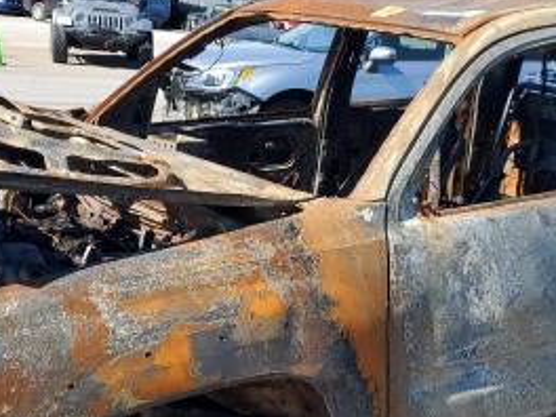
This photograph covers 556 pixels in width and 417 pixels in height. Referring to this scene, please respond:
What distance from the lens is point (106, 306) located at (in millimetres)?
2956

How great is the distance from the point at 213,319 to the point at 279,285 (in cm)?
22

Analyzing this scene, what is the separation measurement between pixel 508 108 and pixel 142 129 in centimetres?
155

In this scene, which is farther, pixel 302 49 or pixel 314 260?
pixel 302 49

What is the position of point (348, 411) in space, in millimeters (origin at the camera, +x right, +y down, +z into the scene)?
(210, 608, 3333)

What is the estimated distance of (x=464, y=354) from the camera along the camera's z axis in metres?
3.54

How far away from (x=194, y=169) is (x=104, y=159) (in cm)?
34

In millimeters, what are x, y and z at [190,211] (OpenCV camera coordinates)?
(-257, 11, 3394)

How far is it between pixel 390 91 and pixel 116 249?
188cm

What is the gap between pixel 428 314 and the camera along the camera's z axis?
3441 mm

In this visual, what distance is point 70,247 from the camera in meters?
3.82

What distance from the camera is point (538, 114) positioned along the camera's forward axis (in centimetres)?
462

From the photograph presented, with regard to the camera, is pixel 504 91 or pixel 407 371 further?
pixel 504 91

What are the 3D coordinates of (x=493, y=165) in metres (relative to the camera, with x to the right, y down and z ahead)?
(0.85, -0.17, 4.41)

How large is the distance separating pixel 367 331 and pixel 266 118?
2095mm

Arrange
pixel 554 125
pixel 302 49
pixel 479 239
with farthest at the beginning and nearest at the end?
pixel 302 49 → pixel 554 125 → pixel 479 239

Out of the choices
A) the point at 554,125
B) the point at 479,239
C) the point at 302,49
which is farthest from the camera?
the point at 302,49

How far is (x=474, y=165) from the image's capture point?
4.29 m

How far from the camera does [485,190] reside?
12.8ft

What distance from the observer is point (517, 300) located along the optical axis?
361 centimetres

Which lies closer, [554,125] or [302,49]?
[554,125]

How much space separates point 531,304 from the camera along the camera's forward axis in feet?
12.0

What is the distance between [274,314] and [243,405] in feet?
1.32
